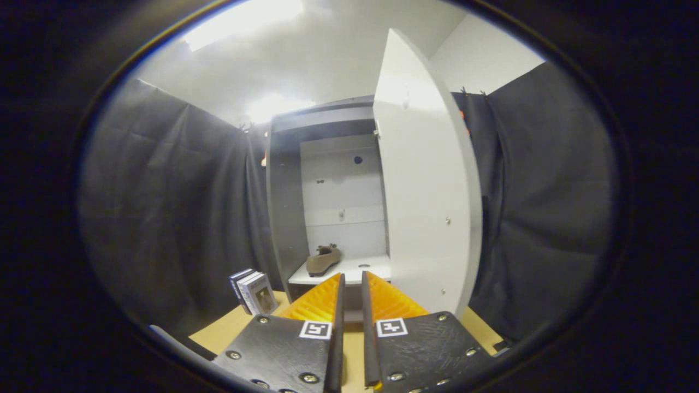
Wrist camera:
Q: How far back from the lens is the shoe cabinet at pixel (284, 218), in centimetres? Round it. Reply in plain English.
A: The shoe cabinet at pixel (284, 218) has a depth from the camera of 56 centimetres.
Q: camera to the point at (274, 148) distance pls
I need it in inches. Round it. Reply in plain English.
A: The point at (274, 148) is at a depth of 20 inches.
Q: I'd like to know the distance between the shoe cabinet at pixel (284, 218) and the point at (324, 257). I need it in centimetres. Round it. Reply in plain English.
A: Measured in 3D, the distance from the shoe cabinet at pixel (284, 218) to the point at (324, 257) is 20 centimetres.
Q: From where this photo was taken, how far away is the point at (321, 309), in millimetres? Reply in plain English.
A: The point at (321, 309) is at a depth of 88 millimetres.
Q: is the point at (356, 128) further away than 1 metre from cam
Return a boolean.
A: false
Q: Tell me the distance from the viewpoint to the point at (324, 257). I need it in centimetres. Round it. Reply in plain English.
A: From the viewpoint of this photo, the point at (324, 257) is 56 centimetres away.
